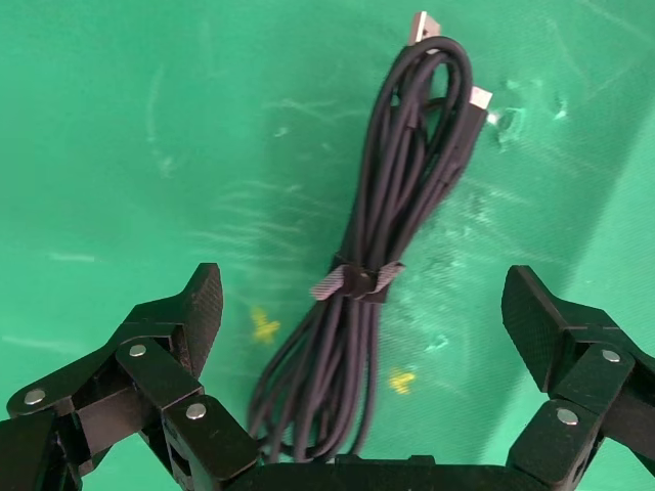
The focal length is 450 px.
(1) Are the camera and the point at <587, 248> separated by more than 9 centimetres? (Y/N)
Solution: Y
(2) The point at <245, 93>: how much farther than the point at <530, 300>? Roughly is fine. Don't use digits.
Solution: four centimetres
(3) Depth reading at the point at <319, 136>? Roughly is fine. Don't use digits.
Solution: seventeen centimetres
